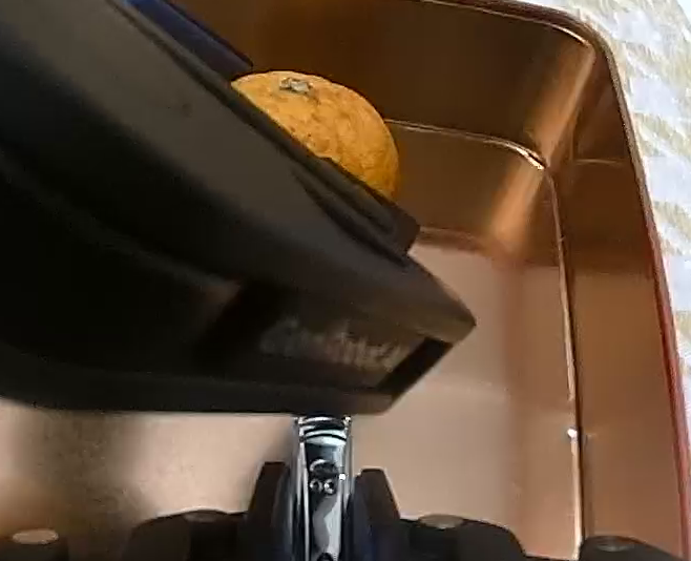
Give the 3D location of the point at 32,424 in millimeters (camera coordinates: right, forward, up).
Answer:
(-76, 178, -35)

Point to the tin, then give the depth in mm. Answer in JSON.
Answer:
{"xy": [612, 237], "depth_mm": 179}

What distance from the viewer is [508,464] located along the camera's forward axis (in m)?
0.186

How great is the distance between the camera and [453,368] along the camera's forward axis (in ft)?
0.656

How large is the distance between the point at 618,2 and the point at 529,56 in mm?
141

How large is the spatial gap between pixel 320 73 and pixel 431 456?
112mm

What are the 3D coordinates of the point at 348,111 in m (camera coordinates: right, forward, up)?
(0.001, 0.170, 0.037)

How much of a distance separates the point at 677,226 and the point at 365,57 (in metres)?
0.117

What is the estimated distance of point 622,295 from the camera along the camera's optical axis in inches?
6.73

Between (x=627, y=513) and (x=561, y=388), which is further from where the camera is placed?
(x=561, y=388)

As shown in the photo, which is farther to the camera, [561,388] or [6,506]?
[561,388]

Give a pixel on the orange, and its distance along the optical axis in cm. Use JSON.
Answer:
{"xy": [341, 128], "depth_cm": 16.6}

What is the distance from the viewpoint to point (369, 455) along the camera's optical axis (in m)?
0.184

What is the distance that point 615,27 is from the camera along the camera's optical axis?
0.303m

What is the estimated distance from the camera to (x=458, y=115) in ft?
0.752

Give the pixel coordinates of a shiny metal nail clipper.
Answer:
(322, 512)

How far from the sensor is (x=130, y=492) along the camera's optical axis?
0.172 metres

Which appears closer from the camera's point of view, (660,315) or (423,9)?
(660,315)

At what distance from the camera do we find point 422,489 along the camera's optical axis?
18.0cm

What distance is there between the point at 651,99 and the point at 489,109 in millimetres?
95
